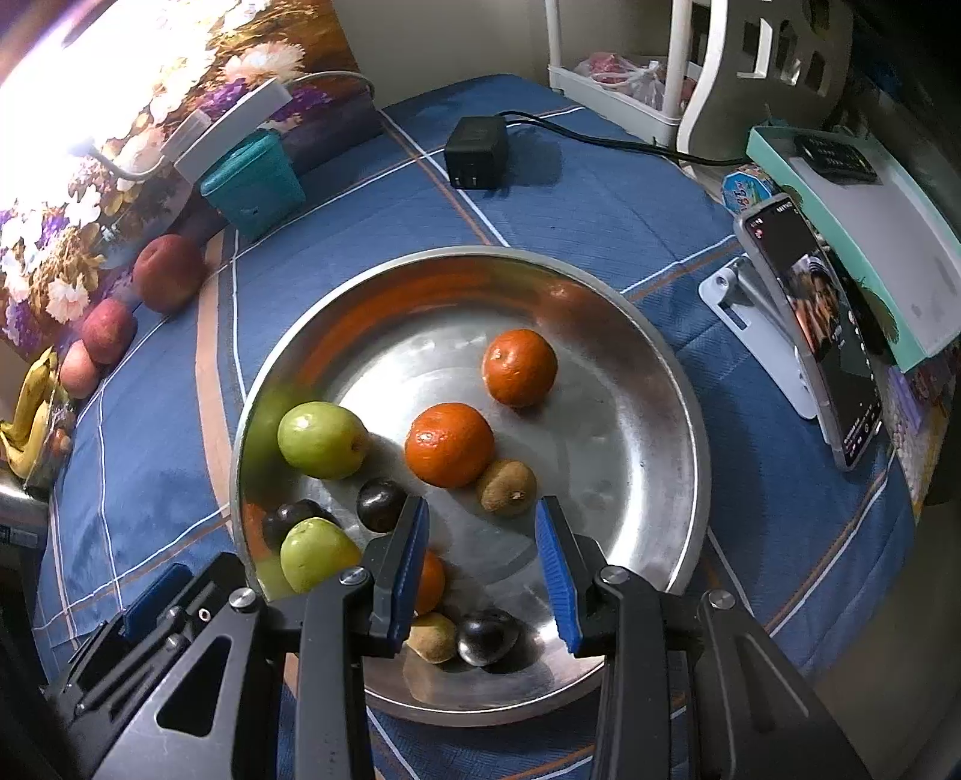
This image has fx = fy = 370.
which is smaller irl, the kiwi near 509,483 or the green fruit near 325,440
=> The kiwi
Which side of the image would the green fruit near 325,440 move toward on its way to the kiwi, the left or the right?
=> Right
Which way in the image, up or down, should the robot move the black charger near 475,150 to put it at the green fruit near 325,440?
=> Down
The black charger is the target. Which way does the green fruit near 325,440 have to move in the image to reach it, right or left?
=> Right
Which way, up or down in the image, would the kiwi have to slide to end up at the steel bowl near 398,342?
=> Up
